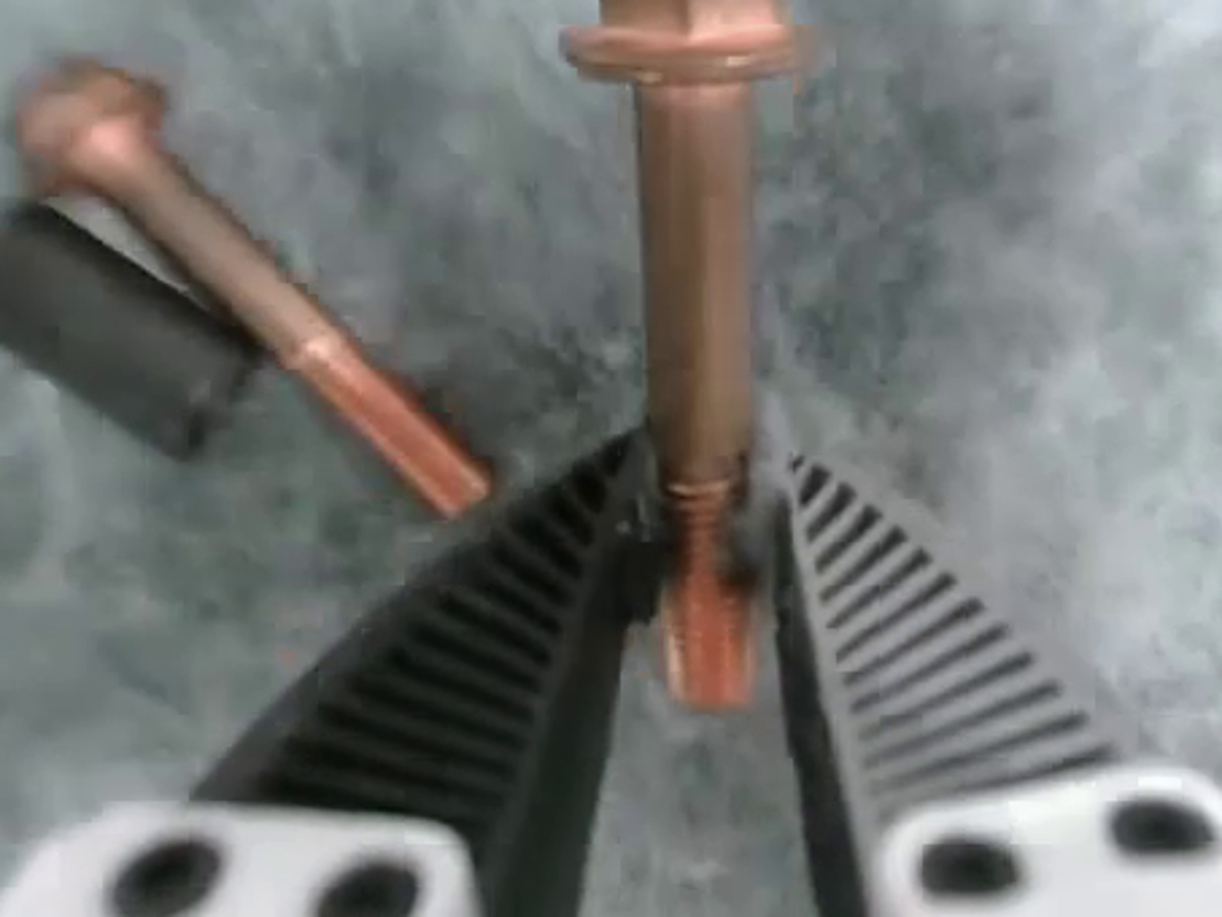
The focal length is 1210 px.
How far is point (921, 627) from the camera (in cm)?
9.7
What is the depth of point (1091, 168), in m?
0.16
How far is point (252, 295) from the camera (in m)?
0.16
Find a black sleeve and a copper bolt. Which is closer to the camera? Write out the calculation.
Black sleeve: at (84, 333), depth ≈ 16.1 cm
Copper bolt: at (691, 203), depth ≈ 10.6 cm
Comparison: 10.6 < 16.1
Closer to the camera: copper bolt
